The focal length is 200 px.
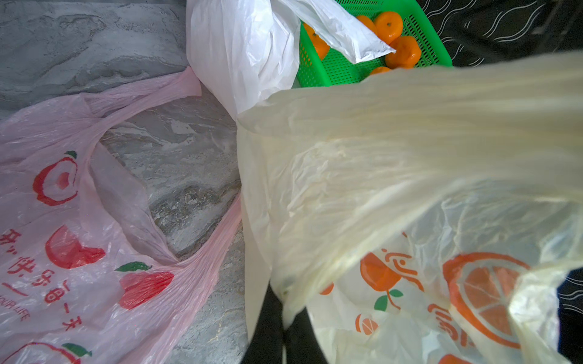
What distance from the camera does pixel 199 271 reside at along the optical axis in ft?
0.861

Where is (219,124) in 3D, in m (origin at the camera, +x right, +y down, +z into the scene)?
(-0.109, -0.072, 0.330)

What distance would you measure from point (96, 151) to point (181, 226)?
0.136 m

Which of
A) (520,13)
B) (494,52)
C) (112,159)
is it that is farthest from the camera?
(494,52)

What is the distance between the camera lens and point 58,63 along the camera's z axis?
0.273m

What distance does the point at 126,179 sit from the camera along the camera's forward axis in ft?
0.862

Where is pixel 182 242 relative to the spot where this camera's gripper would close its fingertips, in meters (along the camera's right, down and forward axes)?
(-0.137, 0.035, 0.171)

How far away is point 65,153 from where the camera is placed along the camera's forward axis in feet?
0.799

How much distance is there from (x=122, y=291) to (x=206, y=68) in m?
0.258

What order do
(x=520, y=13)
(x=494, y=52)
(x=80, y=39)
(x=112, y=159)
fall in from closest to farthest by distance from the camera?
(x=112, y=159)
(x=80, y=39)
(x=520, y=13)
(x=494, y=52)

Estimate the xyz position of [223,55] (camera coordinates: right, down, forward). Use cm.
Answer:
(-7.1, -12.3, 22.8)

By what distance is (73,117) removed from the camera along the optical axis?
0.839 ft

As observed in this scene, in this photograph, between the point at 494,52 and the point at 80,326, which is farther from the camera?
the point at 494,52

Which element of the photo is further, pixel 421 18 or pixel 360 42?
pixel 421 18

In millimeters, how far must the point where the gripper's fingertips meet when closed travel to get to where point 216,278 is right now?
212

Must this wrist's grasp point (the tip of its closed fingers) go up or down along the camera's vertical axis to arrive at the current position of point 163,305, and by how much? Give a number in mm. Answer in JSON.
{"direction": "down", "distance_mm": 98}

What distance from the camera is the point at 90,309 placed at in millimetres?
210

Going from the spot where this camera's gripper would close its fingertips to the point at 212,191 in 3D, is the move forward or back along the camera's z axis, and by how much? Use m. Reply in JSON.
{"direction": "forward", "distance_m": 0.202}

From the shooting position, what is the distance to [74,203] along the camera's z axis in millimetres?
234

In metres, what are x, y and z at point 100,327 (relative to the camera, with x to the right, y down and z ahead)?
(-0.191, 0.150, 0.209)

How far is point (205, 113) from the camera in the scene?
1.070 ft

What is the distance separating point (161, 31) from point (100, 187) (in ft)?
0.830

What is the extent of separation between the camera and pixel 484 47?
510 mm

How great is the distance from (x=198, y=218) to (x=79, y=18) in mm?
328

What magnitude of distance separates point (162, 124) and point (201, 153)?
6.6cm

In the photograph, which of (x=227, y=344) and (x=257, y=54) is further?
(x=227, y=344)

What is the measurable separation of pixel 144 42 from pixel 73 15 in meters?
0.093
